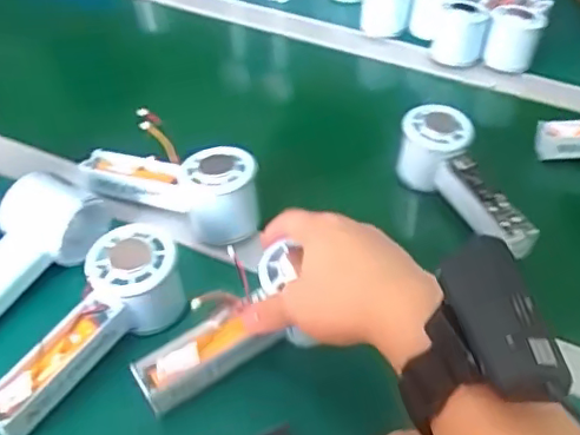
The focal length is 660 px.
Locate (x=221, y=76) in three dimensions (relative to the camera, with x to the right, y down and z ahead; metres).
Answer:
(-0.103, -0.213, 0.992)

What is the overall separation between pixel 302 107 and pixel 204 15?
0.19 metres

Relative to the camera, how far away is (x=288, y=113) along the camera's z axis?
99.3 centimetres

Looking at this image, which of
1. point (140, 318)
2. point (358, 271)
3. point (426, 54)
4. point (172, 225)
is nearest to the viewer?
point (358, 271)

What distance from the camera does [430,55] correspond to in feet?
2.49

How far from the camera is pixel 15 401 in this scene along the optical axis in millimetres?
408

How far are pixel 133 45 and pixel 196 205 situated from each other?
0.58 meters

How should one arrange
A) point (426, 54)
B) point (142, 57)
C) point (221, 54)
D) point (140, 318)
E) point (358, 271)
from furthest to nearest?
point (142, 57) > point (221, 54) > point (426, 54) > point (140, 318) > point (358, 271)

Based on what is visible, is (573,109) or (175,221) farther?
(573,109)

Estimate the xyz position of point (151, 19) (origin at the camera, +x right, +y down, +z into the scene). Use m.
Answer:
(-0.193, -0.278, 0.927)

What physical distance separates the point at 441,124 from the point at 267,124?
1.629 feet

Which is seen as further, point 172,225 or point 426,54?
point 426,54

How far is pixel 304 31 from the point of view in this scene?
81.6 centimetres

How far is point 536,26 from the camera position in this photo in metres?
0.69

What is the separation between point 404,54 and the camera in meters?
0.77

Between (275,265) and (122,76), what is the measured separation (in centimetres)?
79.9

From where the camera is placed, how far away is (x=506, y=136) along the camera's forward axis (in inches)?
28.24

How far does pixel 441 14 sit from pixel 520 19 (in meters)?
0.09

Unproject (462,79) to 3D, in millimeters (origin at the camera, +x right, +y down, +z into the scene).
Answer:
(198, -158, 740)

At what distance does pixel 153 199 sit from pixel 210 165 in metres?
0.07

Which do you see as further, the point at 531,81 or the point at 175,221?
the point at 531,81

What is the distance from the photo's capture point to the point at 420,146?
1.845ft

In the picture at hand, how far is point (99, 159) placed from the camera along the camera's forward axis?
0.57 meters
